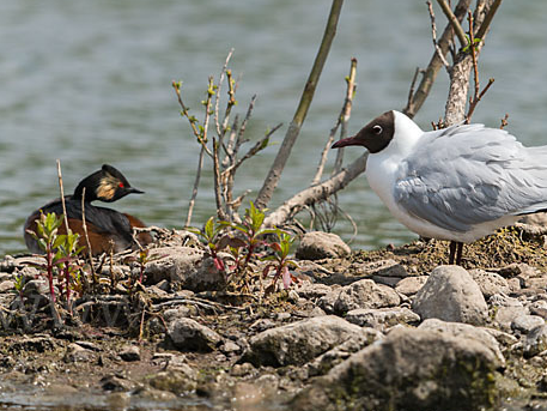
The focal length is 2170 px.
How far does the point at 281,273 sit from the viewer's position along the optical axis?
12899mm

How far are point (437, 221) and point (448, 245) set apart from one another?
1831mm

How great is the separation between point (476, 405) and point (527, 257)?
4980 millimetres

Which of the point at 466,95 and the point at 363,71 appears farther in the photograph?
the point at 363,71

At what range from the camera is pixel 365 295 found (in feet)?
41.0

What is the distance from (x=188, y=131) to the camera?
2976cm

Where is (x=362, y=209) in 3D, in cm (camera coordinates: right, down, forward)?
(93, 4, 2282)

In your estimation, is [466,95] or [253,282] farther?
[466,95]

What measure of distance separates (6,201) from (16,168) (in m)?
2.81

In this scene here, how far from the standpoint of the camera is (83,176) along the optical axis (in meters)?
24.1

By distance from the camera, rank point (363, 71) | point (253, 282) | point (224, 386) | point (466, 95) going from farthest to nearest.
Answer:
point (363, 71), point (466, 95), point (253, 282), point (224, 386)

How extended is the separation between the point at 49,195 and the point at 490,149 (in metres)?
10.2

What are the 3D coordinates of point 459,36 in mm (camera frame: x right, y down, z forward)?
(1378, -1254, 16122)

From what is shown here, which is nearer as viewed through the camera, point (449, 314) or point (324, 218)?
point (449, 314)

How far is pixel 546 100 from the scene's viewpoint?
108 feet

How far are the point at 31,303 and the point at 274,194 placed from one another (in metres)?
10.4

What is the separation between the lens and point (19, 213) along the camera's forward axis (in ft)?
71.2

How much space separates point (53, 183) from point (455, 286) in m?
12.9

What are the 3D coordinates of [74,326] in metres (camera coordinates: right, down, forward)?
(-1.12, 0.68, 12.29)

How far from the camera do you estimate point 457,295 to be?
11.8 metres

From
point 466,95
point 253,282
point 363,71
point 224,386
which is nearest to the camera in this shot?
point 224,386

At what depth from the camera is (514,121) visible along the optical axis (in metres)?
29.6

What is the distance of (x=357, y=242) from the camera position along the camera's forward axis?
1977 cm
